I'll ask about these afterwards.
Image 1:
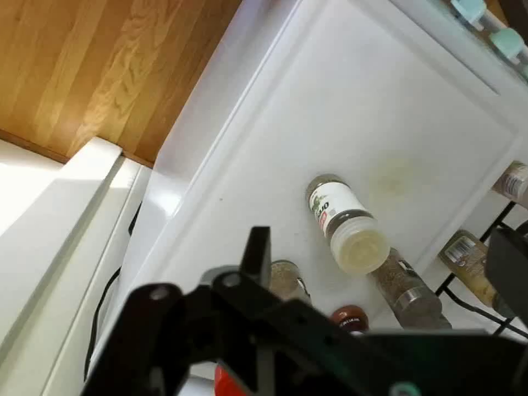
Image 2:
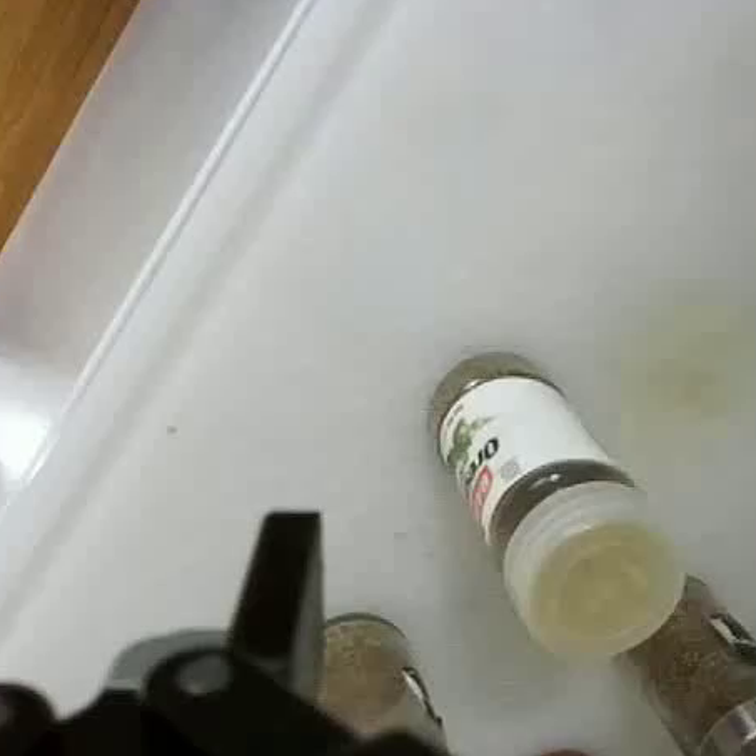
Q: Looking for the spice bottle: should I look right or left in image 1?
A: right
